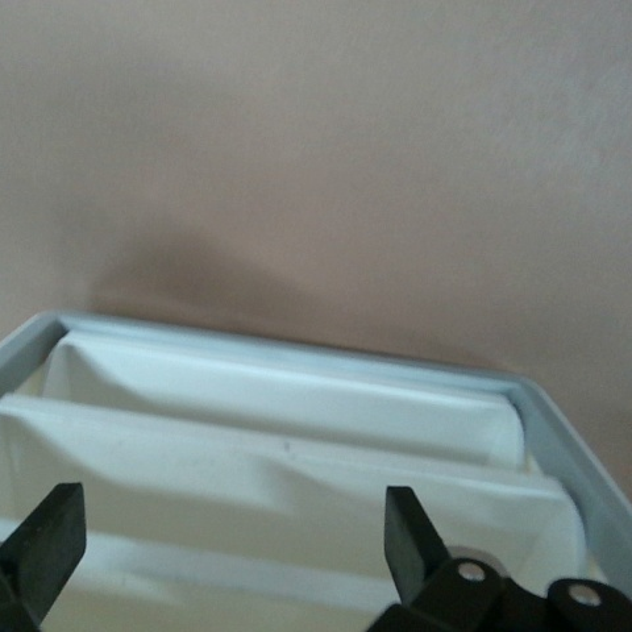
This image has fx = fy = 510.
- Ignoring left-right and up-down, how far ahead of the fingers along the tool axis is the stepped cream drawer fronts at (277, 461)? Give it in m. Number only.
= 0.055
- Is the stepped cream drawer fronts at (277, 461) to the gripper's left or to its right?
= right
